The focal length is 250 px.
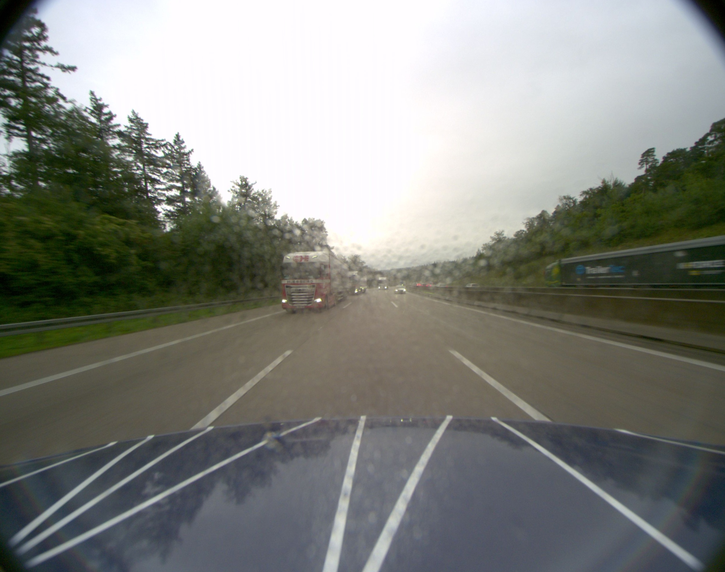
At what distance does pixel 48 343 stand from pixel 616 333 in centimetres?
1706

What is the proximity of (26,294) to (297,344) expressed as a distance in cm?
1193

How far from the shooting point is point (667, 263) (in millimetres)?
17866

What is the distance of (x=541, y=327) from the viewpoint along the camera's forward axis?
908 cm

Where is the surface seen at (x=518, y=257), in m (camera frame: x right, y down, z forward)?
(40.18, -8.27, 66.32)

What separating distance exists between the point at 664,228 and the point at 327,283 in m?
47.3

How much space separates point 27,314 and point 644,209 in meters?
78.7

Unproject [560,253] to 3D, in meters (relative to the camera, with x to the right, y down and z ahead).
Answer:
(41.25, -7.48, 53.35)

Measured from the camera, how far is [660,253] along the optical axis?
59.7 ft

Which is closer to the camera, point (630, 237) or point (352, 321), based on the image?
point (352, 321)

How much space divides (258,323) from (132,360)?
237 inches

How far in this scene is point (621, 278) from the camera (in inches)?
832

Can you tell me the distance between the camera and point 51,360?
6.40 metres

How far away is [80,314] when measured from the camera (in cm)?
1127

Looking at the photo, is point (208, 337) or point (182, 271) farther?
point (182, 271)

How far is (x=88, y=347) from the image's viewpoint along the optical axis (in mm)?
7856

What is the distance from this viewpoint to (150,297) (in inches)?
629

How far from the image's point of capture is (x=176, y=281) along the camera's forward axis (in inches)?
738

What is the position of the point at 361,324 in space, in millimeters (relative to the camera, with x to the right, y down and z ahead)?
(-99, 1525, 11047)

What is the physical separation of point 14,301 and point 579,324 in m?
20.7

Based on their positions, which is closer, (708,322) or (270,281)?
(708,322)

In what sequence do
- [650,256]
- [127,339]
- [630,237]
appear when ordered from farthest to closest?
1. [630,237]
2. [650,256]
3. [127,339]

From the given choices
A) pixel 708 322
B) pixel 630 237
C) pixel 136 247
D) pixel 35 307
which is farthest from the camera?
pixel 630 237
